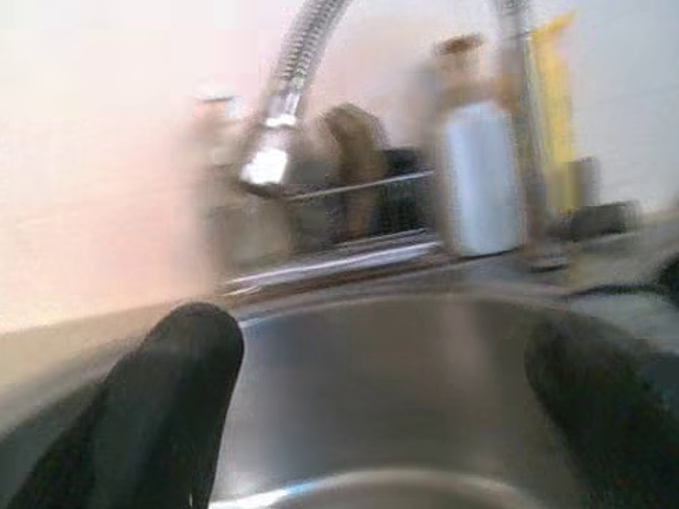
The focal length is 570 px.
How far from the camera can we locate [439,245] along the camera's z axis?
507 mm

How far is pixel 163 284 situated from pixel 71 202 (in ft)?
0.400

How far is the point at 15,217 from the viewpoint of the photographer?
579 millimetres

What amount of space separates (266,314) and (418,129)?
234 millimetres

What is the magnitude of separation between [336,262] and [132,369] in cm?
42.8

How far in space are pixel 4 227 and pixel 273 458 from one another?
36.5 cm

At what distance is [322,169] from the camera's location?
0.508 meters

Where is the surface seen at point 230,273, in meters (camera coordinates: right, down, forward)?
(-0.100, 0.017, 0.522)

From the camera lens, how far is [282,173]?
0.303m

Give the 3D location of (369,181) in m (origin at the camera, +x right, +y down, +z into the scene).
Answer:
(0.026, -0.062, 0.488)

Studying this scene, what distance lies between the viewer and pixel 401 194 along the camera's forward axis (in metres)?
0.502

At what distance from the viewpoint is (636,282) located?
0.387m

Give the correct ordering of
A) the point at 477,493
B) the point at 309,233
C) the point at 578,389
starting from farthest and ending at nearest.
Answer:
the point at 309,233, the point at 477,493, the point at 578,389

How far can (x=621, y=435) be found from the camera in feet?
0.237

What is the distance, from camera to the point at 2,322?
1.964 ft

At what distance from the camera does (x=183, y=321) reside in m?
0.094

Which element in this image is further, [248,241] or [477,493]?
[248,241]

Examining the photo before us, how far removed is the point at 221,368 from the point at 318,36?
0.924ft

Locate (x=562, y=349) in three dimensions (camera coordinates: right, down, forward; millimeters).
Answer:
(36, 15, 90)

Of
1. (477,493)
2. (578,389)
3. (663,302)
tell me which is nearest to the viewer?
(578,389)

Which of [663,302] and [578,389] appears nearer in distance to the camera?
[578,389]

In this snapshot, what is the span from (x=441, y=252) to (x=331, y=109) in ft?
0.528
